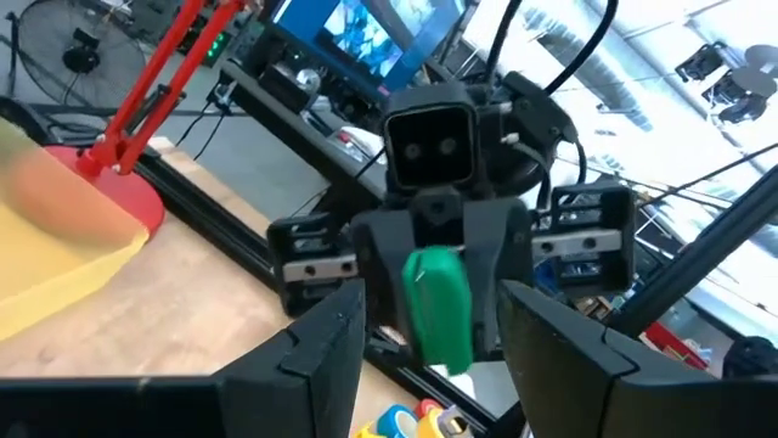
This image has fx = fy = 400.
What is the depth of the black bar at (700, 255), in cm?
50.0
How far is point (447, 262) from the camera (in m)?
0.119
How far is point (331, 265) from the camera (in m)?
0.206
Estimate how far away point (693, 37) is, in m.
3.272
